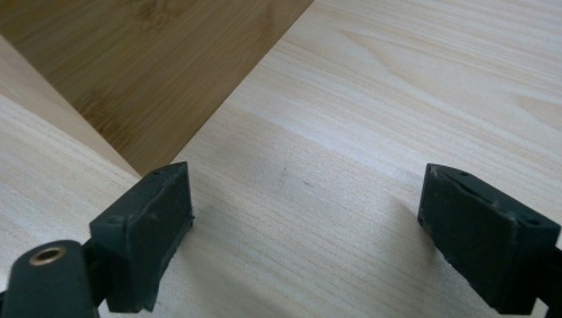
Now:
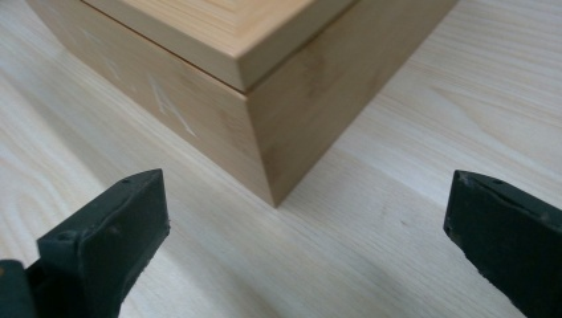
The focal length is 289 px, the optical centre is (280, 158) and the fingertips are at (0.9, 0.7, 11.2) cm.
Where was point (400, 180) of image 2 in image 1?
[303, 135]
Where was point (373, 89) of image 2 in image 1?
[269, 32]
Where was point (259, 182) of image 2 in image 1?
[109, 150]
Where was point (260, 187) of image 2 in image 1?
[117, 158]
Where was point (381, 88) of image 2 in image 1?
[283, 34]
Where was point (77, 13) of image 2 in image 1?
out of view
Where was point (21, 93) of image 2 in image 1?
out of view
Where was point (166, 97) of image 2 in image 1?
out of view
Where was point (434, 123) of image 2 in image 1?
[340, 68]
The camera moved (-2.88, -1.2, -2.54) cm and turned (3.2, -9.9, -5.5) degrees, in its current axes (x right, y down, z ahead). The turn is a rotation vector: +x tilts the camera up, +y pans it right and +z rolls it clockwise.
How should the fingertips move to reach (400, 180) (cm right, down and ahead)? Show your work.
In image 1: (303, 135)
Lens distortion: small
Corrected for the turn = (303, 135) rotated by (-3.2, 9.9, 5.5) degrees = (356, 156)
Parallax in x = 356 - 400 = -44 px
Pixels from centre = 356 - 280 = 76 px
Depth = (focal length * move right - pixels from centre * move ahead) / parallax = (289 * (-2.88) - 76 * (-2.54)) / (-44) = (-832.32 - (-193.04)) / (-44) = -639.28 / (-44) = 14.5 cm
Right of the camera = (x - centre x) * depth / focal length = (400 - 280) * 14.5 / 289 = 6.0 cm
Down from the camera = (y - centre y) * depth / focal length = (180 - 158) * 14.5 / 289 = 1.1 cm
From the fingertips = (right, down, depth) - fingertips = (6.0, 1.1, 14.5) - (0.9, 0.7, 11.2) = (5.1, 0.4, 3.3) cm
Between the fingers? no
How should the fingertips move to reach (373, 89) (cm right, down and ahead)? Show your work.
In image 1: (269, 32)
Lens distortion: small
Corrected for the turn = (269, 32) rotated by (-3.2, 9.9, 5.5) degrees = (330, 51)
Parallax in x = 330 - 373 = -43 px
Pixels from centre = 330 - 280 = 50 px
Depth = (focal length * move right - pixels from centre * move ahead) / parallax = (289 * (-2.88) - 50 * (-2.54)) / (-43) = (-832.32 - (-127)) / (-43) = -705.32 / (-43) = 16.4 cm
Right of the camera = (x - centre x) * depth / focal length = (373 - 280) * 16.4 / 289 = 5.3 cm
Down from the camera = (y - centre y) * depth / focal length = (89 - 158) * 16.4 / 289 = -3.9 cm
From the fingertips = (right, down, depth) - fingertips = (5.3, -3.9, 16.4) - (0.9, 0.7, 11.2) = (4.4, -4.6, 5.2) cm
Between the fingers? no
